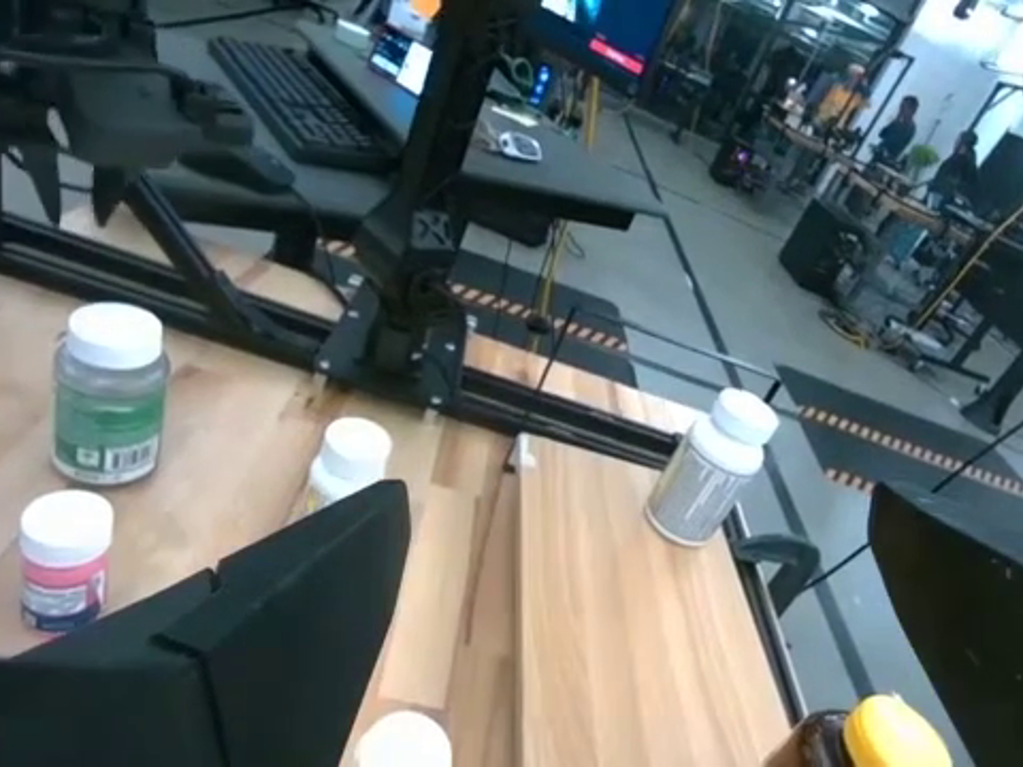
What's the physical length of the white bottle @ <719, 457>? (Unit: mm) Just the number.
140
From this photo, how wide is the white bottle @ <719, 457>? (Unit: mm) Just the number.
60
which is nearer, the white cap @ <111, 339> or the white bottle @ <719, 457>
white cap
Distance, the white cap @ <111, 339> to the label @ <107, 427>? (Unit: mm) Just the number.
59
